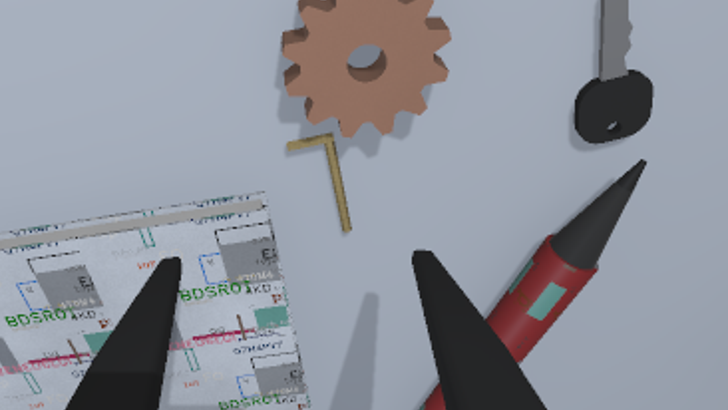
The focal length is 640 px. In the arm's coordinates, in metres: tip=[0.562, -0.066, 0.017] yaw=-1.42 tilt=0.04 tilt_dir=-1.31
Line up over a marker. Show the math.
Marker: pixel (530, 307)
Going straight down, the gripper lands at: (290, 199)
Offset right in the image ≈ 0.075 m
Offset up in the image ≈ -0.037 m
Image right, in the arm's axes = (cos(yaw), sin(yaw)) = (cos(-1.42), sin(-1.42)) = (0.150, -0.989)
Image up, in the arm's axes = (-sin(yaw), cos(yaw)) = (0.989, 0.150)
Move = offset right · image right + offset up · image up = 0.075 · (0.150, -0.989) + (-0.037) · (0.989, 0.150) = (-0.025, -0.080) m
Target = tip + move = (0.562, -0.066) + (-0.025, -0.080) = (0.537, -0.146) m
Length of the move = √((-0.025)² + (-0.080)²) = 0.084 m
Already lined up (within 0.02 m)? 0.084 ≥ 0.02, so no
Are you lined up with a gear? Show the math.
Gear: pixel (353, 28)
Going straight down, the gripper lands at: (290, 199)
Offset right in the image ≈ 0.017 m
Offset up in the image ≈ 0.056 m
Image right, in the arm's axes = (cos(yaw), sin(yaw)) = (cos(-1.42), sin(-1.42)) = (0.150, -0.989)
Image up, in the arm's axes = (-sin(yaw), cos(yaw)) = (0.989, 0.150)
Move = offset right · image right + offset up · image up = 0.017 · (0.150, -0.989) + 0.056 · (0.989, 0.150) = (0.058, -0.008) m
Target = tip + move = (0.562, -0.066) + (0.058, -0.008) = (0.620, -0.074) m
Length of the move = √(0.058² + (-0.008)²) = 0.059 m
Lined up (within 0.02 m)? 0.059 ≥ 0.02, so no
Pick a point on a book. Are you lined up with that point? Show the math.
Book: pixel (64, 301)
Going straight down, the gripper lands at: (290, 199)
Offset right in the image ≈ -0.073 m
Offset up in the image ≈ -0.028 m
Image right, in the arm's axes = (cos(yaw), sin(yaw)) = (cos(-1.42), sin(-1.42)) = (0.150, -0.989)
Image up, in the arm's axes = (-sin(yaw), cos(yaw)) = (0.989, 0.150)
Move = offset right · image right + offset up · image up = -0.073 · (0.150, -0.989) + (-0.028) · (0.989, 0.150) = (-0.039, 0.068) m
Target = tip + move = (0.562, -0.066) + (-0.039, 0.068) = (0.523, 0.002) m
Length of the move = √((-0.039)² + 0.068²) = 0.078 m
Lined up (within 0.02 m)? 0.078 ≥ 0.02, so no
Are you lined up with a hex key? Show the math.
Hex key: pixel (333, 172)
Going straight down, the gripper lands at: (290, 199)
Offset right in the image ≈ 0.013 m
Offset up in the image ≈ 0.011 m
Image right, in the arm's axes = (cos(yaw), sin(yaw)) = (cos(-1.42), sin(-1.42)) = (0.150, -0.989)
Image up, in the arm's axes = (-sin(yaw), cos(yaw)) = (0.989, 0.150)
Move = offset right · image right + offset up · image up = 0.013 · (0.150, -0.989) + 0.011 · (0.989, 0.150) = (0.013, -0.011) m
Target = tip + move = (0.562, -0.066) + (0.013, -0.011) = (0.575, -0.077) m
Length of the move = √(0.013² + (-0.011)²) = 0.017 m
Lined up (within 0.02 m)? 0.017 < 0.02, so yes
